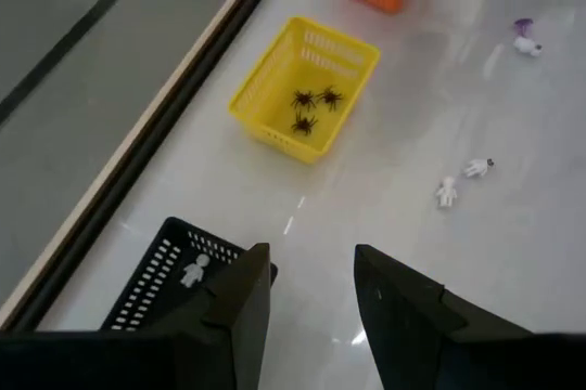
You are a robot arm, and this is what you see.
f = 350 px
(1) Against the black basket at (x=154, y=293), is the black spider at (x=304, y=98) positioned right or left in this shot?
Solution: right
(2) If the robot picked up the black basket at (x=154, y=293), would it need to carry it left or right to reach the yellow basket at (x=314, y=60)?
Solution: right
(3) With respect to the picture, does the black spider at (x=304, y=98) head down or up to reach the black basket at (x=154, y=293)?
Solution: down
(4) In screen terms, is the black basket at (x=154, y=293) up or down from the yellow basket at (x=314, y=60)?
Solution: down
